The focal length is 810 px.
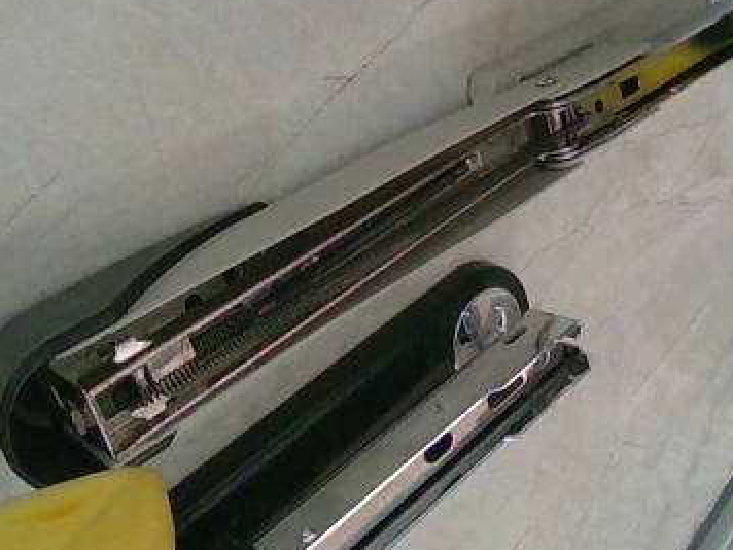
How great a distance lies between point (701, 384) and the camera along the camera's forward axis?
0.33 metres

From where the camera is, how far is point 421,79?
0.20m

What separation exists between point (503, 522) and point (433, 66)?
0.469 ft

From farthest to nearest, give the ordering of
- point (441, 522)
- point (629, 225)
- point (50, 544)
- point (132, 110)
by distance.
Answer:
point (629, 225)
point (441, 522)
point (132, 110)
point (50, 544)

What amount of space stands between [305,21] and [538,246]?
0.347 feet

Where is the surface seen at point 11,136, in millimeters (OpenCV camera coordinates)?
(-62, -24, 146)

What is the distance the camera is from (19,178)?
0.15 m

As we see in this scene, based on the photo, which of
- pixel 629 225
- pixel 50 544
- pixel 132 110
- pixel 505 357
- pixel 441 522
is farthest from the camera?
pixel 629 225

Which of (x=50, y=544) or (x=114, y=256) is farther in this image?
(x=114, y=256)

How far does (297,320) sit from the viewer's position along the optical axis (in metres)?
0.16

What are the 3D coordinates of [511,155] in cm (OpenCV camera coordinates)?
(3.6, -3.0, 19.6)

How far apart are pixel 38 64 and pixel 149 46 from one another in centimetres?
2.1

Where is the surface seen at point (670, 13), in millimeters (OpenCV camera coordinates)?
(105, -90, 264)

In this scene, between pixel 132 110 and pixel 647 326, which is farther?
pixel 647 326

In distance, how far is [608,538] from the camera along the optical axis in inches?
11.81

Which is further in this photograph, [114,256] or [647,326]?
[647,326]

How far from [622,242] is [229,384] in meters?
0.17

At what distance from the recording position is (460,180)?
186 mm

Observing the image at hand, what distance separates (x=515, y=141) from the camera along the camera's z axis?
19.6 centimetres

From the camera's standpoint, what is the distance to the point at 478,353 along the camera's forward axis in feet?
0.70

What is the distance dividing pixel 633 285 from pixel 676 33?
0.09 metres

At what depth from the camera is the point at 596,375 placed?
0.28m

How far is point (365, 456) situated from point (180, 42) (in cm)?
9.7
